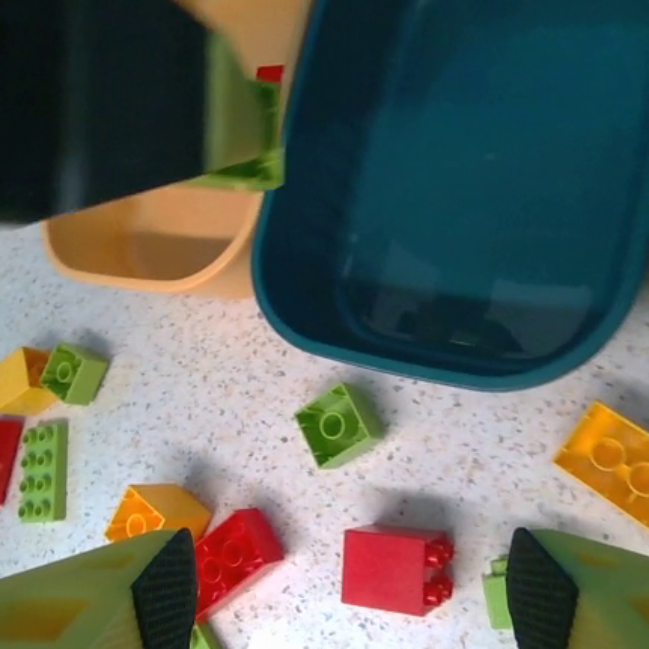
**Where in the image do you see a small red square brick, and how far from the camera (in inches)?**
393,565, 9.9 inches

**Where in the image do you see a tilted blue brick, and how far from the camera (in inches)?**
I can't see the tilted blue brick here.

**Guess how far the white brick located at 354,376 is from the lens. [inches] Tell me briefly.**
I don't see any white brick in this image.

